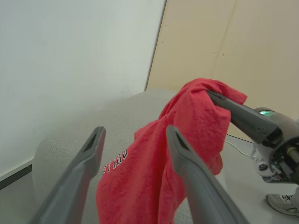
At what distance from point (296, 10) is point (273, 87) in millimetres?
593

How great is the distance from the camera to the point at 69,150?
1.257 ft

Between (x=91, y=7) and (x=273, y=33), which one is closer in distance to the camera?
(x=91, y=7)

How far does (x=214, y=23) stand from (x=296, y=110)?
3.408ft

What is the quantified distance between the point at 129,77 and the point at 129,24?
389 millimetres

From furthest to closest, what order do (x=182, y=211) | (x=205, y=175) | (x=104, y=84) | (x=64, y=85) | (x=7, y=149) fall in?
(x=104, y=84) → (x=64, y=85) → (x=7, y=149) → (x=182, y=211) → (x=205, y=175)

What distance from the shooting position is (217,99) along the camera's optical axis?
0.17 metres

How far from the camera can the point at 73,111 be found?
79.6 cm

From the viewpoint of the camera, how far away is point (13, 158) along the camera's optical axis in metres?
0.54

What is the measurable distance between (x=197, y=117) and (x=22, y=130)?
68.6cm

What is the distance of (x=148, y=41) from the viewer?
1.42 meters

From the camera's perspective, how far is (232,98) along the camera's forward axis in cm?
17.3

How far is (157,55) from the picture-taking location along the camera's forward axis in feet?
5.08

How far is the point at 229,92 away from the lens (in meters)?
0.17

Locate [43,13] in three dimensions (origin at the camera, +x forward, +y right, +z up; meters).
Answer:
(0.495, -0.372, 0.350)

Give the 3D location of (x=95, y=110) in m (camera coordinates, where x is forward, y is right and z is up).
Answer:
(0.977, -0.357, 0.012)

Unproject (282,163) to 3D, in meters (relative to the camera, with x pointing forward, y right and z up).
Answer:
(0.146, 0.123, -0.047)

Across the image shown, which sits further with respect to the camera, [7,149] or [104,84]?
[104,84]

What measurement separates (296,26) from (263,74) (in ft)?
1.33

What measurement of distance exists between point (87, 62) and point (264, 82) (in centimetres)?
148.5

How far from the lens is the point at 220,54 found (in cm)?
144.4

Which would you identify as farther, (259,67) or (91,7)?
(259,67)

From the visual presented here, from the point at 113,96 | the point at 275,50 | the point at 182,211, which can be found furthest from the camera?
the point at 275,50
